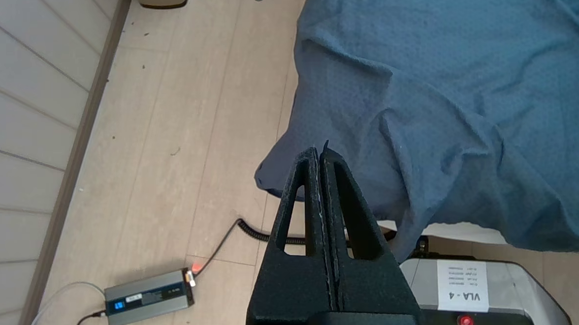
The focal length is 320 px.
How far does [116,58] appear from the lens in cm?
106.1

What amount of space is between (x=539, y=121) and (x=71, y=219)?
3.688 feet

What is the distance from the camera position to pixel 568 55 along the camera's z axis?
0.365 m

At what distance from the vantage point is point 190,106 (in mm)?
990

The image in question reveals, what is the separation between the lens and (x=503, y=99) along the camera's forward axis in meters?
0.370

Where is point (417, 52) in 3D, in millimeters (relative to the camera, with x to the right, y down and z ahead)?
(152, -131, 378)

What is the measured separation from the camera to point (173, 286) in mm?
855

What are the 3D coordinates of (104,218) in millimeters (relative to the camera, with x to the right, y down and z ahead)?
(-548, 166, 938)

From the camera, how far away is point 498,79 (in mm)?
371

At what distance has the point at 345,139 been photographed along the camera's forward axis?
391 millimetres

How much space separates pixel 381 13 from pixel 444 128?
166 mm

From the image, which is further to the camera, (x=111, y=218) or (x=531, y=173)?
(x=111, y=218)

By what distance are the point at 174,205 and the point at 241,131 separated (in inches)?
11.59

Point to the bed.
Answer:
(447, 110)

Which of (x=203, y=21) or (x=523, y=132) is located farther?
(x=203, y=21)

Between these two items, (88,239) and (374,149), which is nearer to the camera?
(374,149)

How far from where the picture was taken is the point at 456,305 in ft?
1.988

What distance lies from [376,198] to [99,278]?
2.825 feet
